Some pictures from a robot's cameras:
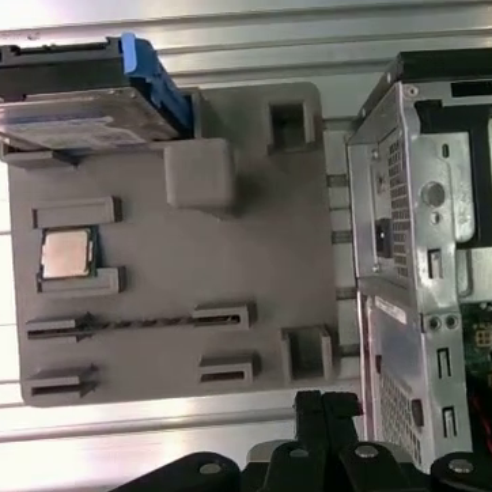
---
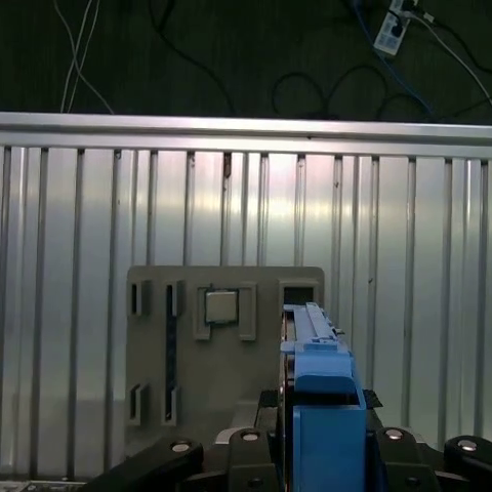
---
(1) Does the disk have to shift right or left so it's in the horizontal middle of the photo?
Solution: left
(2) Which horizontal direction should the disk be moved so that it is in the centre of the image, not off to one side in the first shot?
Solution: right
